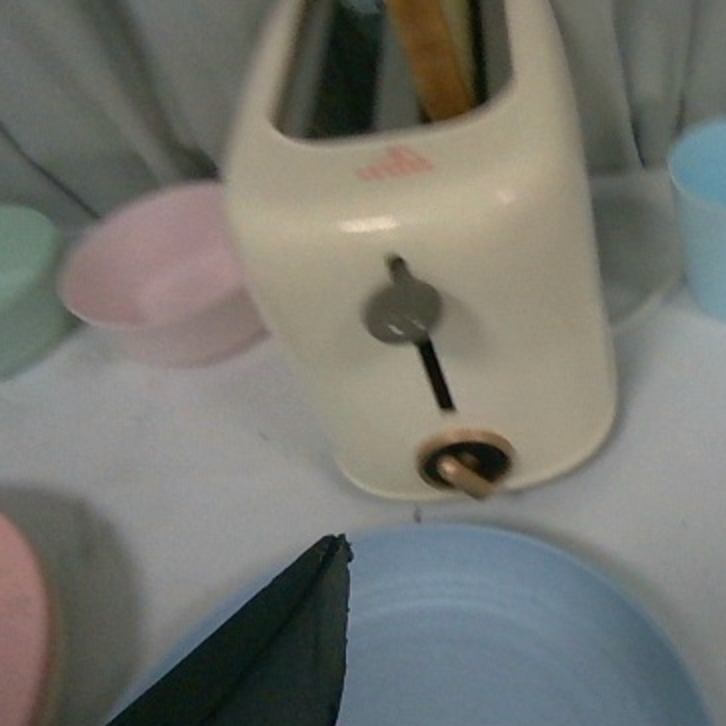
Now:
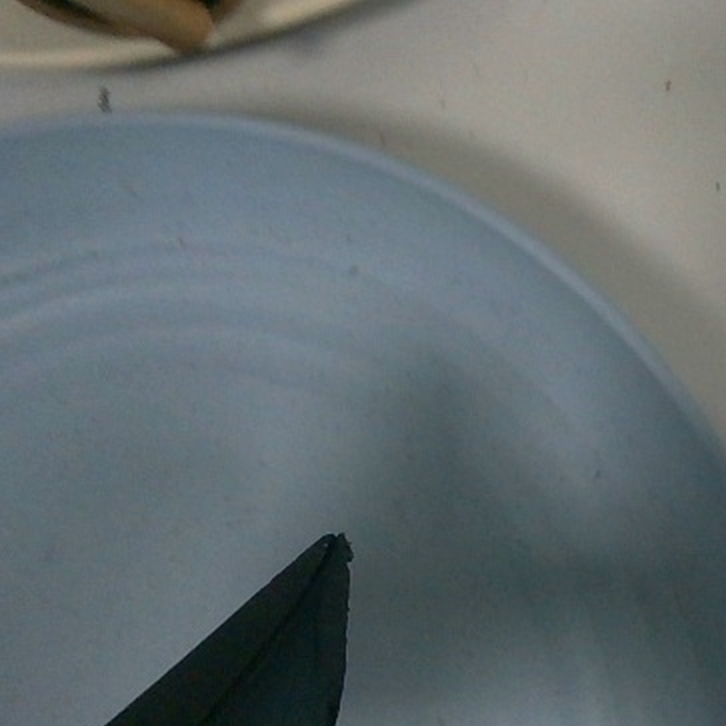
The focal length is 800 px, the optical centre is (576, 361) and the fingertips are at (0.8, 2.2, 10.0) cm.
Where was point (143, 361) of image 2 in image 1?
[429, 635]
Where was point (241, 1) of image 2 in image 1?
[503, 479]
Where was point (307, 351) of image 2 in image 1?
[507, 635]
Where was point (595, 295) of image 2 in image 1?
[643, 616]
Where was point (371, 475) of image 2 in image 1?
[532, 697]
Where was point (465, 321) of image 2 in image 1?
[583, 625]
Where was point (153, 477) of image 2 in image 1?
[429, 691]
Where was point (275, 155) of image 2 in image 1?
[510, 546]
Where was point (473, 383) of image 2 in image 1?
[585, 657]
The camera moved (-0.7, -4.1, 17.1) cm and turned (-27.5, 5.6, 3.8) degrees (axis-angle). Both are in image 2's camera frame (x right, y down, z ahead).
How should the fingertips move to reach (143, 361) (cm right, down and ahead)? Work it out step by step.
Same point in image 1: (429, 635)
Lens distortion: small
Corrected for the turn = (429, 635) rotated by (27.5, -5.6, -3.8) degrees = (359, 253)
Parallax in x = 359 - 143 = 216 px
Pixels from centre = 359 - 576 = -217 px
Depth = (focal length * move right - pixels from centre * move ahead) / parallax = (800 * (-0.7) - (-217) * 17.1) / 216 = (-560 - (-3710.7)) / 216 = 3150.7 / 216 = 14.6 cm
Right of the camera = (x - centre x) * depth / focal length = (143 - 576) * 14.6 / 800 = -7.9 cm
Down from the camera = (y - centre y) * depth / focal length = (361 - 361) * 14.6 / 800 = 0.0 cm
Offset = (right, down, depth) - fingertips = (-7.9, 0.0, 14.6) - (0.8, 2.2, 10.0) = (-8.7, -2.2, 4.6) cm
Between the fingers? no
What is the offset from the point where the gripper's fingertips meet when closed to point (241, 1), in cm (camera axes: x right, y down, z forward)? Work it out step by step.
Same point in image 1: (503, 479)
Lens distortion: small
Corrected for the turn = (503, 479) rotated by (27.5, -5.6, -3.8) degrees = (412, 91)
Parallax in x = 412 - 241 = 171 px
Pixels from centre = 412 - 576 = -164 px
Depth = (focal length * move right - pixels from centre * move ahead) / parallax = (800 * (-0.7) - (-164) * 17.1) / 171 = (-560 - (-2804.4)) / 171 = 2244.4 / 171 = 13.1 cm
Right of the camera: about -5.6 cm
Down from the camera: about -6.0 cm
Offset = (right, down, depth) - fingertips = (-5.6, -6.0, 13.1) - (0.8, 2.2, 10.0) = (-6.4, -8.2, 3.1) cm
Between the fingers? no
